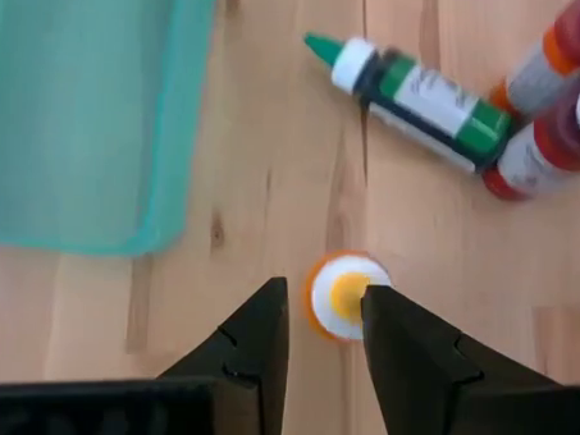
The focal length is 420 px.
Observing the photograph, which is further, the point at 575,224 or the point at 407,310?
the point at 575,224

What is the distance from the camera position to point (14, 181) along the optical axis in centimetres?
24.5

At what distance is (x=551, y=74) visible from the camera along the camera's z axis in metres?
0.18

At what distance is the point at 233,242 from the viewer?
23.2 cm

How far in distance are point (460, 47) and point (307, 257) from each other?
0.507 feet

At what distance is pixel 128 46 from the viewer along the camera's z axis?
0.26 metres

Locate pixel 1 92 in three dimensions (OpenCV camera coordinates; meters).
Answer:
(-0.178, -0.077, 0.256)

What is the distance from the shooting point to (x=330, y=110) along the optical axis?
0.24 m

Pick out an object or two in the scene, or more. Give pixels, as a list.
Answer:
- upright orange-capped bottle (346, 294)

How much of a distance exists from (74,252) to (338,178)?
156 millimetres

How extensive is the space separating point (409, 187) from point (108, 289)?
0.584 feet

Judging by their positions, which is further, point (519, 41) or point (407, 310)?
point (519, 41)

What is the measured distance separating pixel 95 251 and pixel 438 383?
0.712 feet

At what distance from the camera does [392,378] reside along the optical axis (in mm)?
83

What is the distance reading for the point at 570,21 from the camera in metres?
0.17

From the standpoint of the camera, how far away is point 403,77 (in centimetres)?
20.9

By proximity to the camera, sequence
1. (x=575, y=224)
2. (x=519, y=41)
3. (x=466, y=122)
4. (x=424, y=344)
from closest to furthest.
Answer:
(x=424, y=344) → (x=466, y=122) → (x=575, y=224) → (x=519, y=41)

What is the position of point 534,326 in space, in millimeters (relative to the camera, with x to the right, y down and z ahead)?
(129, 58, 215)
